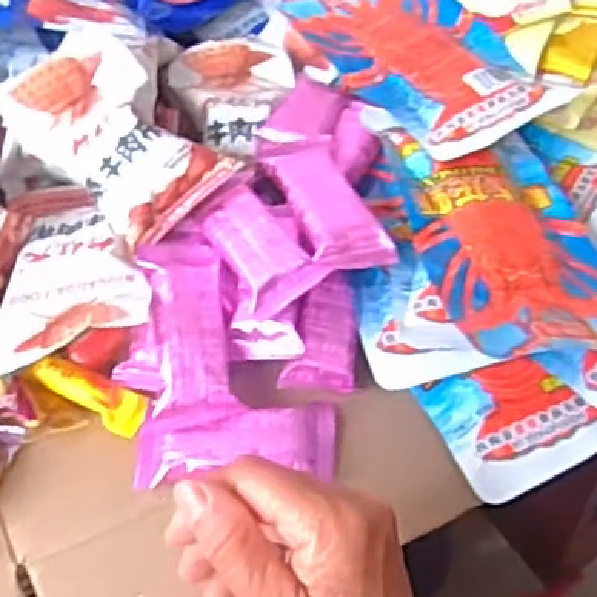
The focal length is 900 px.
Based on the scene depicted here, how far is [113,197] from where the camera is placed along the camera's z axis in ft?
1.552

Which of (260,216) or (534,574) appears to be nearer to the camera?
(260,216)

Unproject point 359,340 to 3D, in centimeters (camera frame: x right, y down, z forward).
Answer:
(3.1, 2.2, 46.6)

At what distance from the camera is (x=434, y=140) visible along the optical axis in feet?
1.685

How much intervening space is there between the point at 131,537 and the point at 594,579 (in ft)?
2.007

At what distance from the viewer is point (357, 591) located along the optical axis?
1.042 feet

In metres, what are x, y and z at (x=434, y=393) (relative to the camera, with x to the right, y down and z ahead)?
(0.070, 0.049, 0.463)

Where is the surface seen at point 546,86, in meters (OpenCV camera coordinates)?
(0.145, -0.123, 0.532)

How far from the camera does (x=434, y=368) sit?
457 millimetres

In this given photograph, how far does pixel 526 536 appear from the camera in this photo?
90.8 centimetres

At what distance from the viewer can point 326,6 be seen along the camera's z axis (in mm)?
611

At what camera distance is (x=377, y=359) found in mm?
459

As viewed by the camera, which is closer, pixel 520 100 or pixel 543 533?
pixel 520 100

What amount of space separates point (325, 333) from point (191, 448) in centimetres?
9.1

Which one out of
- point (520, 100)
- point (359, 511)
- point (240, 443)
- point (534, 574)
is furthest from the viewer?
point (534, 574)

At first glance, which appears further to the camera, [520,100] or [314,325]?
[520,100]

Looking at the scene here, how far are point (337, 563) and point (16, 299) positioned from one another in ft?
0.765

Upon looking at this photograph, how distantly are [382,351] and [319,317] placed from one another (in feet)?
0.126

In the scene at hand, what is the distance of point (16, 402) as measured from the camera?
448mm

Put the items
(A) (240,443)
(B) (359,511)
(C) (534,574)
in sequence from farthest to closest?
(C) (534,574) > (A) (240,443) > (B) (359,511)

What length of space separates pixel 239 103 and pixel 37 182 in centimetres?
12.8

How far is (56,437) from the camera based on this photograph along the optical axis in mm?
460

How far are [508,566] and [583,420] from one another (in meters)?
0.503
